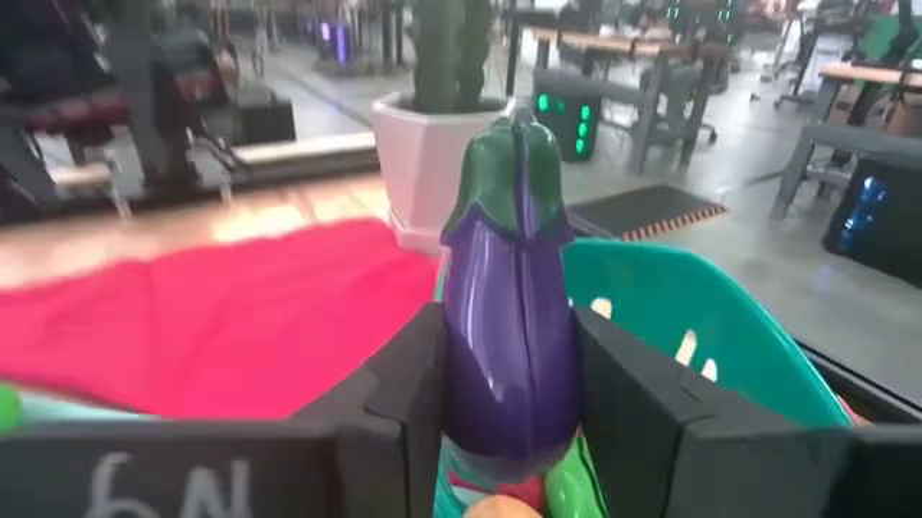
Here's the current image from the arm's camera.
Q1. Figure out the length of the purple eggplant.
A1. 3.0 inches

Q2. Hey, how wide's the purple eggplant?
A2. 1.0 inches

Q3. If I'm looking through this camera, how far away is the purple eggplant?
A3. 3.7 inches

